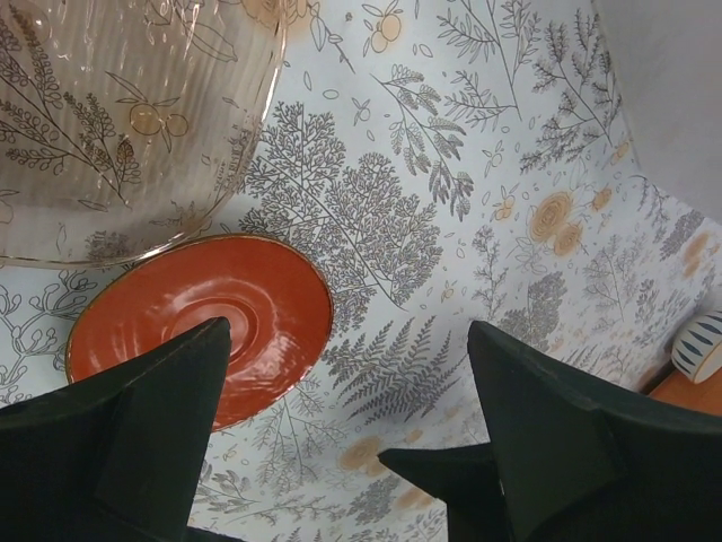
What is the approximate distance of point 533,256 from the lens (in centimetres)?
33.2

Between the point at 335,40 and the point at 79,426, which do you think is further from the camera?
the point at 335,40

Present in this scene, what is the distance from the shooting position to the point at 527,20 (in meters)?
0.22

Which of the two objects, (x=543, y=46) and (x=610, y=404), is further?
(x=543, y=46)

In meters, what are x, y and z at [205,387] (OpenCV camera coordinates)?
(-0.042, 0.032, 0.127)

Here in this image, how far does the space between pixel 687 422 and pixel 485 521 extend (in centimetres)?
29.7

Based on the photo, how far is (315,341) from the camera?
239 mm

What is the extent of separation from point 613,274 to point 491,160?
239 millimetres

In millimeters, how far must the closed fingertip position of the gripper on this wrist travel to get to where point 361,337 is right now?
138

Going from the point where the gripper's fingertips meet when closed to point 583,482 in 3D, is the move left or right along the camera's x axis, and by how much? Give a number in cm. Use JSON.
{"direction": "right", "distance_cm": 4.1}

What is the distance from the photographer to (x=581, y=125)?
0.914 ft

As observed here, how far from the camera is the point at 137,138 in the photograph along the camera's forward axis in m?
0.16

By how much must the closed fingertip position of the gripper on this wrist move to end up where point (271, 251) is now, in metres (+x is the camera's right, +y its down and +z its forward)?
(-0.034, -0.028, 0.046)

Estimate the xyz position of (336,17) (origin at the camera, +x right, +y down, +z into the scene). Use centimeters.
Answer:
(-0.6, -10.1, 17.3)

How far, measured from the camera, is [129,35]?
14.3cm

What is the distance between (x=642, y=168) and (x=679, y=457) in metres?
0.34

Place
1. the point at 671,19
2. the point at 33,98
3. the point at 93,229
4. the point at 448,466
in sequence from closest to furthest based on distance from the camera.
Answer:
the point at 33,98 < the point at 93,229 < the point at 671,19 < the point at 448,466

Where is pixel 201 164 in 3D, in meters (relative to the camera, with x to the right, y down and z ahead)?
(-0.061, -0.045, 0.178)

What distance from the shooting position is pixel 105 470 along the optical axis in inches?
2.99

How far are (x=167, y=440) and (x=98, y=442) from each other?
0.03 m

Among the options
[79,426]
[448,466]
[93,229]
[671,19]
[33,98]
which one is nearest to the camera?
[79,426]

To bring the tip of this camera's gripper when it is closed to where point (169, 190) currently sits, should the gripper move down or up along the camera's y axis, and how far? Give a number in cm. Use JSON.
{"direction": "up", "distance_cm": 5.2}

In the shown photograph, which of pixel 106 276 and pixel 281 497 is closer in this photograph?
pixel 106 276

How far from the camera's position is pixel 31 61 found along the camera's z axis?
135mm

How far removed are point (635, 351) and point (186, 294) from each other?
1.934 feet

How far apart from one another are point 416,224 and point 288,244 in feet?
0.26

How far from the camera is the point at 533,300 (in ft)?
1.21
